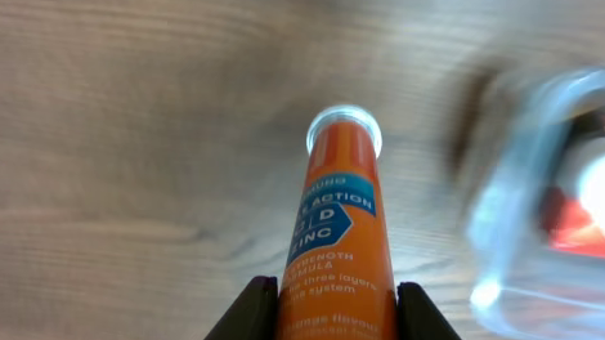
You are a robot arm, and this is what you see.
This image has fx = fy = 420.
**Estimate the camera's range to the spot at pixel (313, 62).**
around 263 millimeters

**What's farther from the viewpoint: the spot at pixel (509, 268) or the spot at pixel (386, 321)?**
the spot at pixel (509, 268)

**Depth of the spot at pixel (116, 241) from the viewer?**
around 332 millimeters

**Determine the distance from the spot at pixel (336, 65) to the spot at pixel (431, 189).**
around 107 millimeters

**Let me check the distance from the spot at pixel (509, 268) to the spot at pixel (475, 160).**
around 91 millimeters

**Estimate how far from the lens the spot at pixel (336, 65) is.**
around 262 millimeters

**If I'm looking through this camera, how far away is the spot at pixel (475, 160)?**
around 272 millimeters

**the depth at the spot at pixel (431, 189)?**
around 284 millimeters

